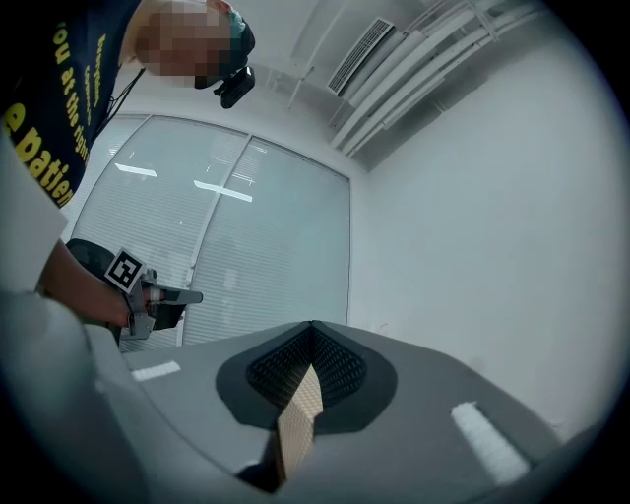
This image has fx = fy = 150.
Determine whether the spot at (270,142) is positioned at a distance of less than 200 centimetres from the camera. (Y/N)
Y
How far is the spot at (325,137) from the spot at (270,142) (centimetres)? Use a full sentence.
The spot at (325,137) and the spot at (270,142) are 76.3 centimetres apart.
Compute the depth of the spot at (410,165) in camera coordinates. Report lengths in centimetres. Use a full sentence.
The z-distance from the camera to the spot at (410,165) is 115.9 centimetres.
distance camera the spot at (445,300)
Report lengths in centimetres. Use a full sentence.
The camera is separated from the spot at (445,300) by 70.9 centimetres.
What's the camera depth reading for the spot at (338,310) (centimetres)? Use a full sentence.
Along the camera's viewing axis, the spot at (338,310) is 109.2 centimetres out.
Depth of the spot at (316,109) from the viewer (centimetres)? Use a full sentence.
From the viewpoint of this photo, the spot at (316,109) is 170.9 centimetres away.
